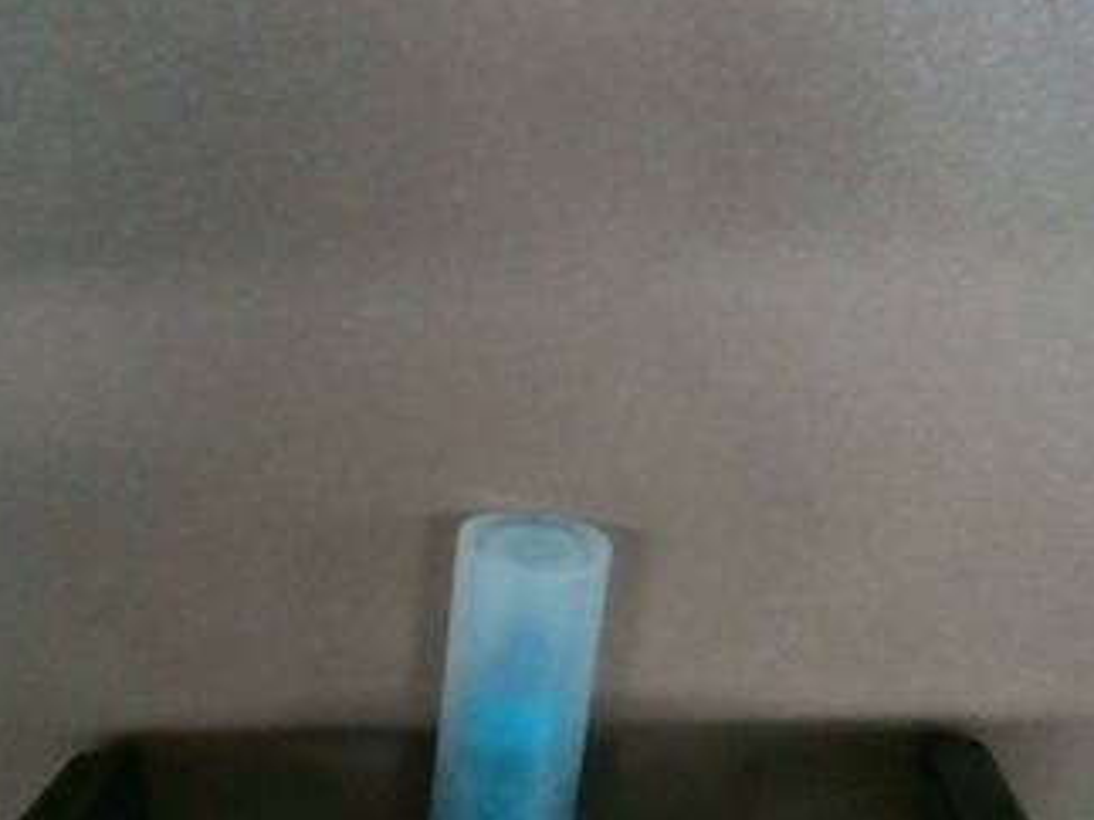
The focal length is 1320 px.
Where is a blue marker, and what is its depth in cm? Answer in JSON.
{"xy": [526, 608], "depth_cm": 13.1}
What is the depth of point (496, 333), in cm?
12.9
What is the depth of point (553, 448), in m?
0.132
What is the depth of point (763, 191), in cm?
12.6
